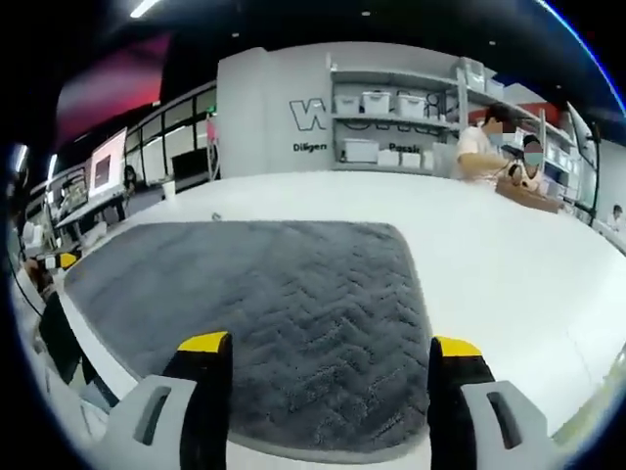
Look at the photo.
distance from camera to the surface at (231, 174), in m? Leave out the unit.
2.76
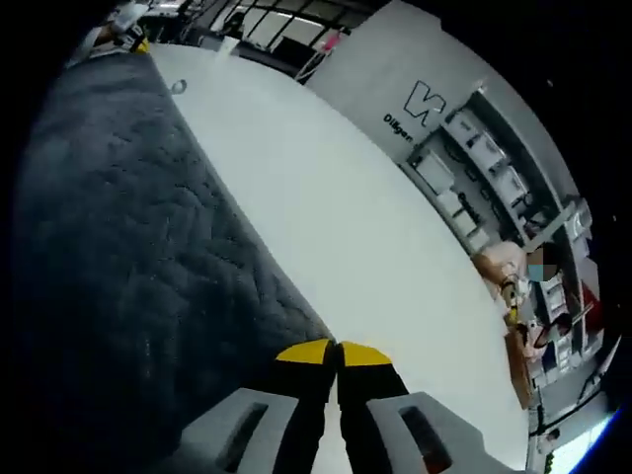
distance from camera to the surface at (180, 172), in m? Leave out the unit.
0.12
